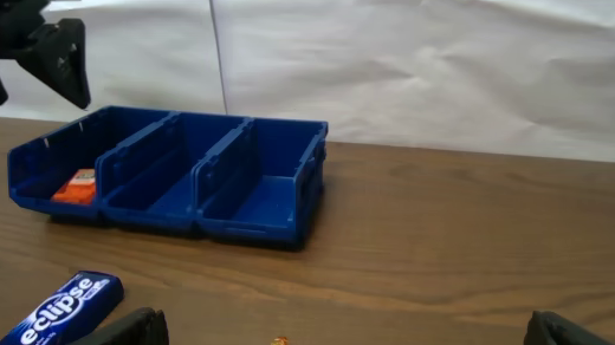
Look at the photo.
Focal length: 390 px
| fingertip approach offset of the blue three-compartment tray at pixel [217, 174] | 0.277 meters |
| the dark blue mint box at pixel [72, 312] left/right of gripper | left |
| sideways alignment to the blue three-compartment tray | left: 0.140 meters |
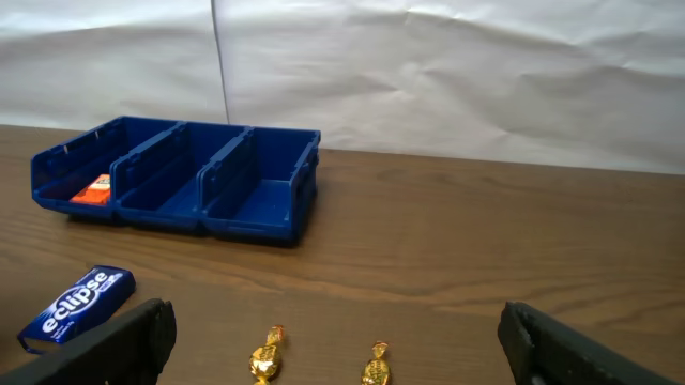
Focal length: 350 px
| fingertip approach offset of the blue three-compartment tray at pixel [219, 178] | 0.277 meters |
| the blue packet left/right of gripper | left |
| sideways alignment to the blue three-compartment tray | left: 0.140 meters |
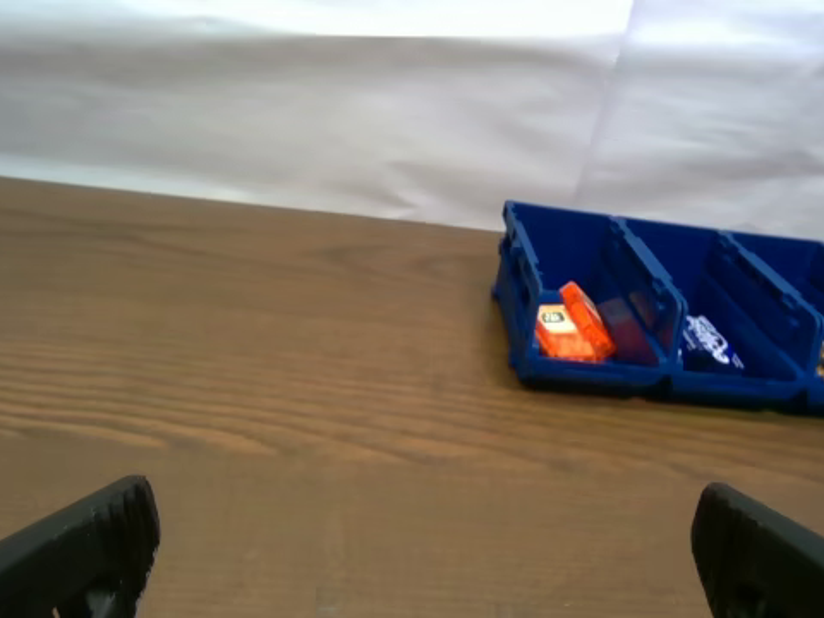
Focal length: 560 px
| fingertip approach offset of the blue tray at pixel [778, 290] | 0.313 meters |
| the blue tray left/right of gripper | right |
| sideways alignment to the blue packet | right: 0.194 meters |
